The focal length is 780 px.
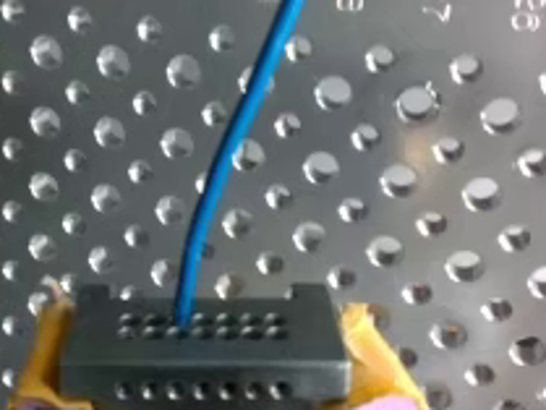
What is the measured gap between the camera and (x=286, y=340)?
4.33 inches

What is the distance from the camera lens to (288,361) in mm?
105

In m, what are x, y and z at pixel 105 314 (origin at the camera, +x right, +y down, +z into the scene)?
(-0.025, 0.016, 0.115)

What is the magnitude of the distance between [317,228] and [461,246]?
0.037m

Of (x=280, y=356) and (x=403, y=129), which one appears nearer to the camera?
(x=280, y=356)

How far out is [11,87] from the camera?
22.0 cm

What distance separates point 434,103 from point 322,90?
0.027 metres

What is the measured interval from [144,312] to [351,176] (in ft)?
0.338

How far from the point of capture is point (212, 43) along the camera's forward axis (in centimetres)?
20.4

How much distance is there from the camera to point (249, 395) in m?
0.107

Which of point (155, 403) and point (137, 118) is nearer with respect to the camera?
point (155, 403)

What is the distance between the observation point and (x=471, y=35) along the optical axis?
19.2 centimetres

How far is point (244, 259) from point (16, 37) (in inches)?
3.49

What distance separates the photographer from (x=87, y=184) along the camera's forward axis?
224 mm

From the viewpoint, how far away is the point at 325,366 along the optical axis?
0.106m

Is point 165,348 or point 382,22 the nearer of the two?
point 165,348

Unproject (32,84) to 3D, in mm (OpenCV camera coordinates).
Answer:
(-68, -34, 217)
